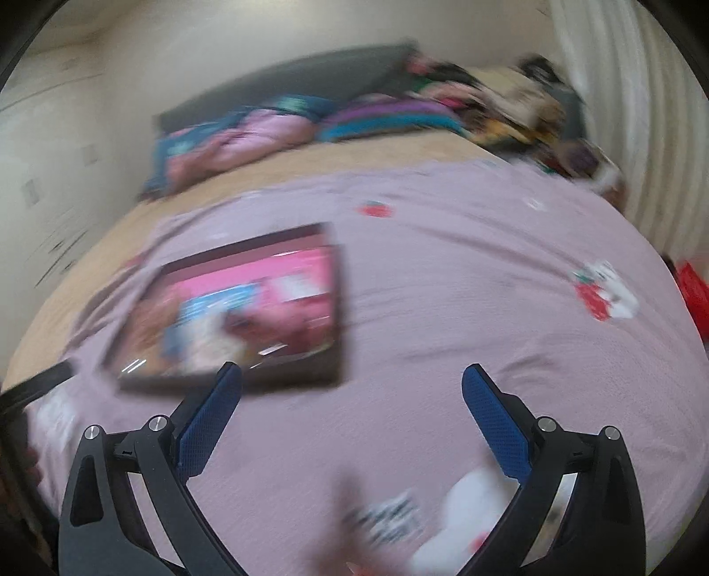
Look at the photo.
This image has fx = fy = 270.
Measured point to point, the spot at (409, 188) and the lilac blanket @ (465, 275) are 28.4 centimeters apart.
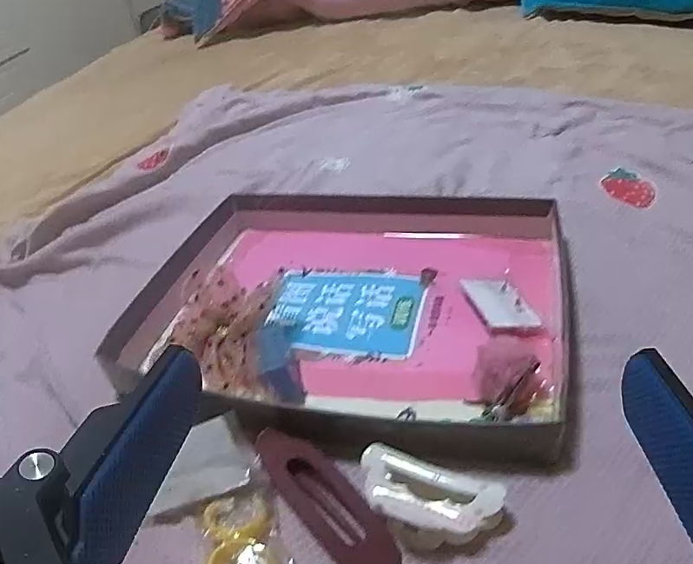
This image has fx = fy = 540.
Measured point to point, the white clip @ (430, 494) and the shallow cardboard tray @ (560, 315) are 14.7 centimeters apart.
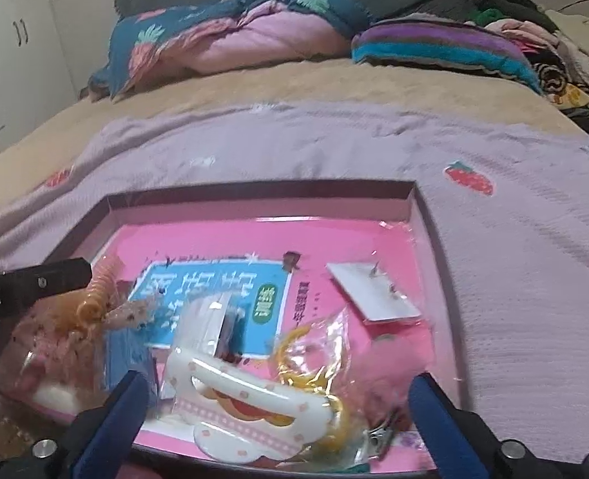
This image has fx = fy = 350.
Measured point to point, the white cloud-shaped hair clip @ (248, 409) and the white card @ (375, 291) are 11.4 centimeters apart.
